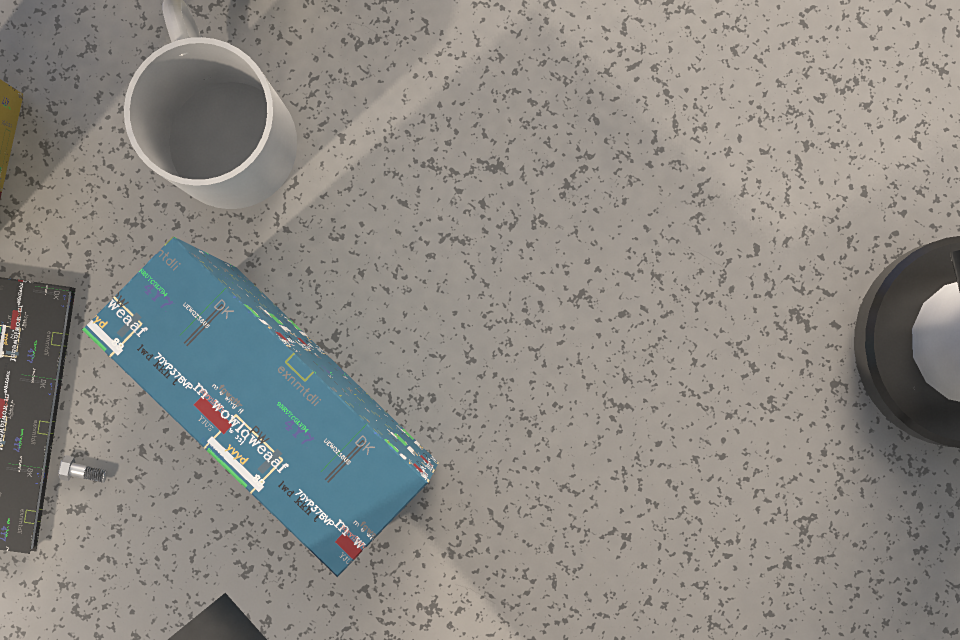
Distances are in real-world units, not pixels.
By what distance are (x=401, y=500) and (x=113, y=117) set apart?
33.9cm

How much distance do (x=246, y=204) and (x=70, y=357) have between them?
137 mm

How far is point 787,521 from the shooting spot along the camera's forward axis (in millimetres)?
936

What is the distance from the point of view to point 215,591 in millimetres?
935

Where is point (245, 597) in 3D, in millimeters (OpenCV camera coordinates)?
(-136, 161, 934)

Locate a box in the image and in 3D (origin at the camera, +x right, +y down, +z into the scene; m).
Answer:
[263,400], at (-0.100, 0.037, 0.743)

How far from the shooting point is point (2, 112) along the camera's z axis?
915 mm

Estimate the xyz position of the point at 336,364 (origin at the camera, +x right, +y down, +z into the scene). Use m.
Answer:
(-0.083, 0.026, 0.933)

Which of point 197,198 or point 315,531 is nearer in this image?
point 315,531

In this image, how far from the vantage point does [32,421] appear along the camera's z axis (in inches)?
36.38

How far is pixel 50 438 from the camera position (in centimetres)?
93.7

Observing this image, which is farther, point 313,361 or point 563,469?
point 563,469

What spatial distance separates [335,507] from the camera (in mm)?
741

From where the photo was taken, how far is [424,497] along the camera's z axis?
3.074 feet

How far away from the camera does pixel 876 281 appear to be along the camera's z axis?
3.050 ft

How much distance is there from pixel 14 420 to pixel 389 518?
293 millimetres

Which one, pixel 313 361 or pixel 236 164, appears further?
pixel 236 164

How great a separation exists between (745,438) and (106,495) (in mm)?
374
